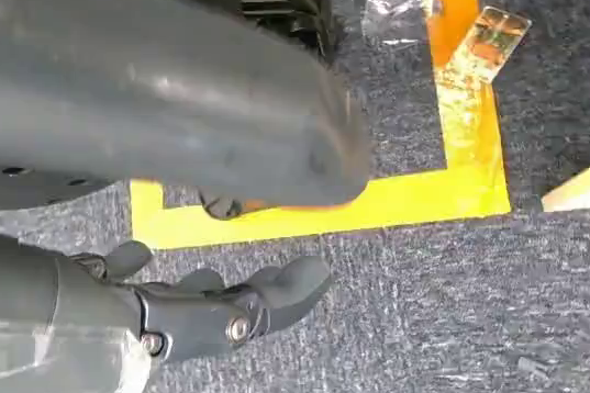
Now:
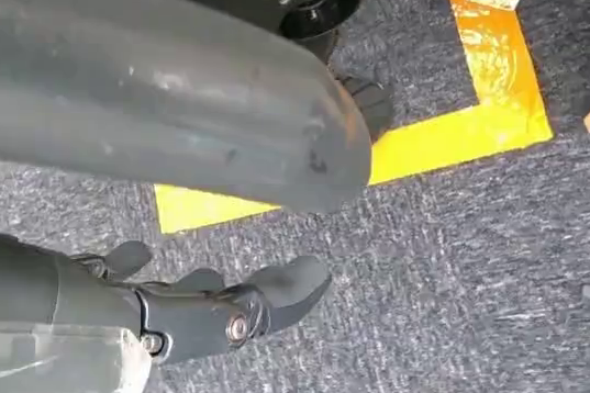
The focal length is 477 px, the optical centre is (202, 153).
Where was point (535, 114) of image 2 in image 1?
[497, 186]
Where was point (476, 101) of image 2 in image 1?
[444, 165]
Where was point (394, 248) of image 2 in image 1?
[350, 296]
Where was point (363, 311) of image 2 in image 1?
[314, 351]
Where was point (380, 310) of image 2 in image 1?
[330, 353]
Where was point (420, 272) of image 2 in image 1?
[371, 322]
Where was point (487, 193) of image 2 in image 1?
[443, 256]
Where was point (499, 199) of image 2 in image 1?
[453, 263]
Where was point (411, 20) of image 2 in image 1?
[393, 77]
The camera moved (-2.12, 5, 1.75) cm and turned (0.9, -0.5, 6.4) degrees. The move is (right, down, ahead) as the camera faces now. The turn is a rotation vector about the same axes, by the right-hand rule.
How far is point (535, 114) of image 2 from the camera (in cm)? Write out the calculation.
In image 1: (497, 186)
Lens distortion: small
With the camera's turn undone = (497, 186) rotated by (-0.9, 0.5, -6.4) degrees = (505, 160)
Shift in y = 160 - 114 = 46 px
Pixels from centre = 160 - 153 = 7 px
Depth = (focal length * move down - pixels from centre * move ahead) / shift = (477 * 5 - 7 * 1.75) / 46 = (2385 - 12.25) / 46 = 2372.75 / 46 = 51.6 cm
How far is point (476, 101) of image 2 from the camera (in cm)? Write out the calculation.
In image 1: (444, 165)
Lens distortion: small
With the camera's turn undone = (444, 165) rotated by (-0.9, 0.5, -6.4) degrees = (450, 145)
Shift in y = 145 - 101 = 44 px
Pixels from centre = 145 - 153 = -8 px
Depth = (focal length * move down - pixels from centre * move ahead) / shift = (477 * 5 - (-8) * 1.75) / 44 = (2385 - (-14)) / 44 = 2399 / 44 = 54.5 cm
